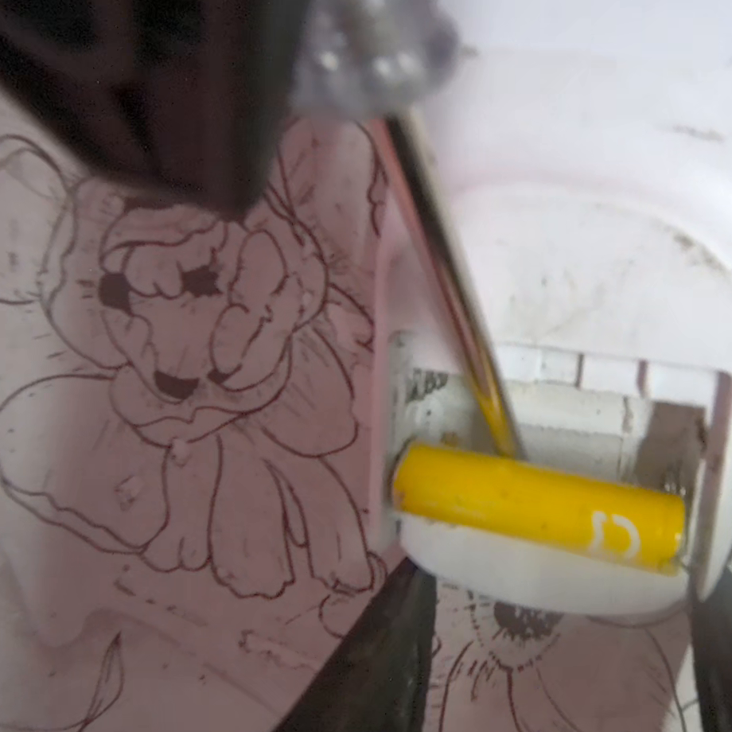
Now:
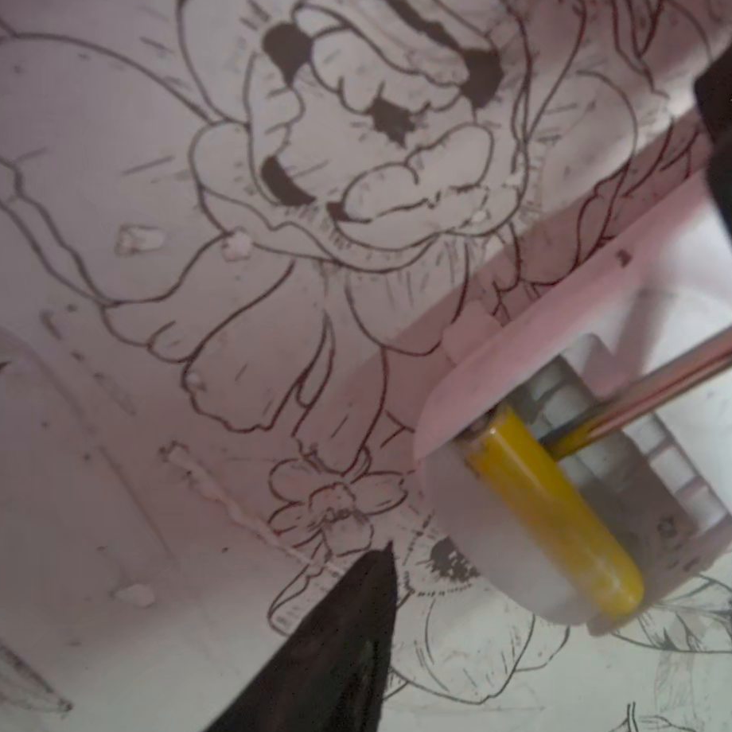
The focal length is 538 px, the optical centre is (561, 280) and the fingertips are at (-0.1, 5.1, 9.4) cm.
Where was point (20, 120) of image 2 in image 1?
[29, 461]
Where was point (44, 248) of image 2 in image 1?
[88, 535]
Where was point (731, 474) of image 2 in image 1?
[652, 330]
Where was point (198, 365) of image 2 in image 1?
[217, 560]
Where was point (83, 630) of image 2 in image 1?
out of view
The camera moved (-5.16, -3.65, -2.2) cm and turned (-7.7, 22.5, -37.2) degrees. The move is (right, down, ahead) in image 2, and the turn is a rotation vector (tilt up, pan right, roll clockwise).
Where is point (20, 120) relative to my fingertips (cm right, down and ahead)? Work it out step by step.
Same point in image 1: (29, 461)
Lens distortion: small
Corrected for the turn = (29, 461) rotated by (7.7, -22.5, 37.2) degrees = (-704, -264)
Shift in x = -704 − 20 = -724 px
Pixels from centre = -704 − 561 = -1265 px
Depth = (focal length × move right − pixels from centre × move ahead) / shift = (538 × (-5.16) − (-1265) × (-2.2)) / (-724) = (-2776.08 − 2783) / (-724) = -5559.08 / (-724) = 7.7 cm
Right of the camera ≈ -7.7 cm
Down from the camera ≈ -2.1 cm
Offset = (right, down, depth) − fingertips = (-7.7, -2.1, 7.7) − (-0.1, 5.1, 9.4) = (-7.6, -7.2, -1.7) cm
Would the fingertips close on that exact spot? no
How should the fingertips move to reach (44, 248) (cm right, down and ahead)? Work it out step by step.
Same point in image 1: (88, 535)
Lens distortion: small
Corrected for the turn = (88, 535) rotated by (7.7, -22.5, 37.2) degrees = (-612, -62)
Shift in x = -612 − 44 = -656 px
Pixels from centre = -612 − 561 = -1173 px
Depth = (focal length × move right − pixels from centre × move ahead) / shift = (538 × (-5.16) − (-1173) × (-2.2)) / (-656) = (-2776.08 − 2580.6) / (-656) = -5356.68 / (-656) = 8.2 cm
Right of the camera = (x − centre x) × depth / focal length = (44 − 561) × 8.2 / 538 = -7.9 cm
Down from the camera = (y − centre y) × depth / focal length = (248 − 280) × 8.2 / 538 = -0.5 cm
Offset = (right, down, depth) − fingertips = (-7.9, -0.5, 8.2) − (-0.1, 5.1, 9.4) = (-7.8, -5.6, -1.2) cm
Would the fingertips close on that exact spot? no
